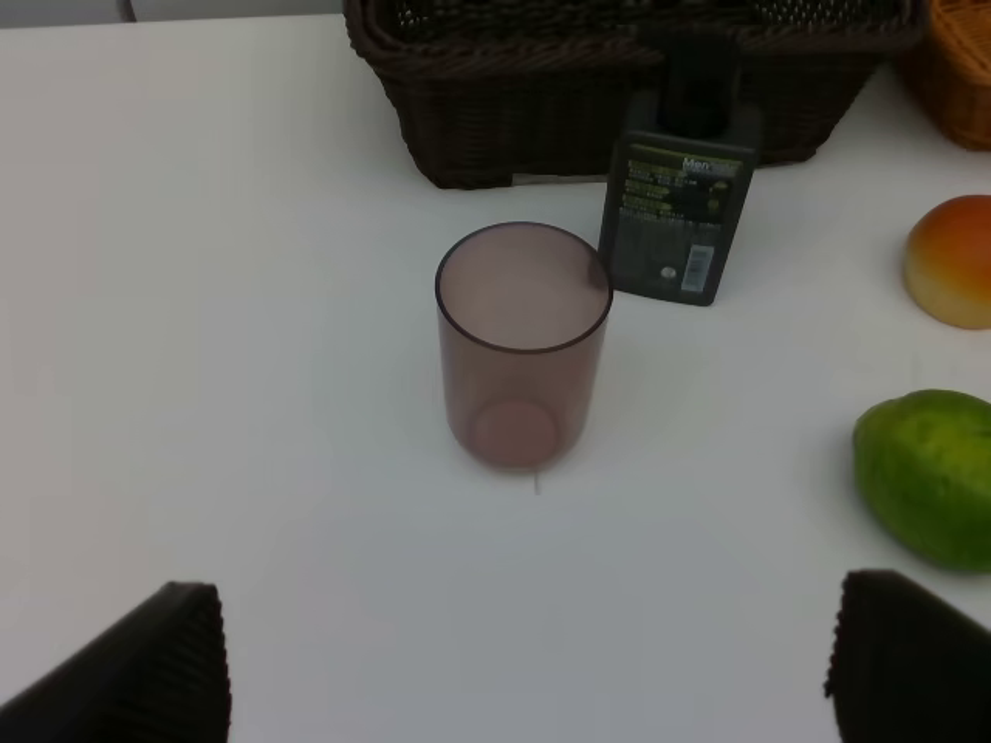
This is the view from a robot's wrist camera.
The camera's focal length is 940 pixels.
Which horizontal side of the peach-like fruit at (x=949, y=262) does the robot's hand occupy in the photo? left
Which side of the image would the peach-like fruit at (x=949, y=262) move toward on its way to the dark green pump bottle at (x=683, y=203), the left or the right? left
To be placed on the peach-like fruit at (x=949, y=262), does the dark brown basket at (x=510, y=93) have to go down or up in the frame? down
